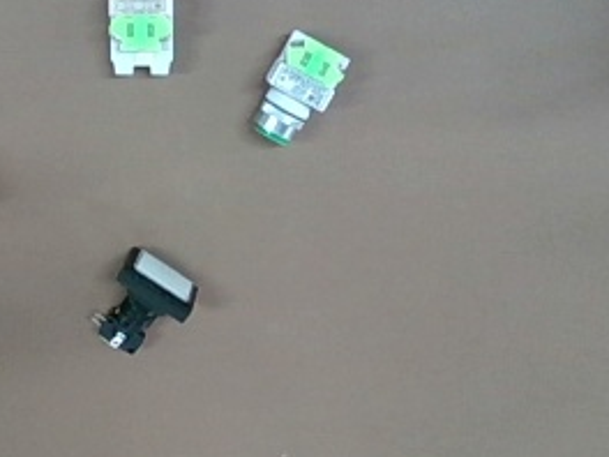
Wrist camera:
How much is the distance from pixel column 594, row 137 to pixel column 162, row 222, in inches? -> 10.7
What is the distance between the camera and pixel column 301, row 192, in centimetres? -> 57.0
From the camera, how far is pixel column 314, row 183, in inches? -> 22.4
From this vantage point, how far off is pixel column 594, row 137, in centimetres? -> 58.3
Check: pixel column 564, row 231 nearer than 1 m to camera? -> yes
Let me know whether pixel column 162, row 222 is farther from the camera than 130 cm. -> no
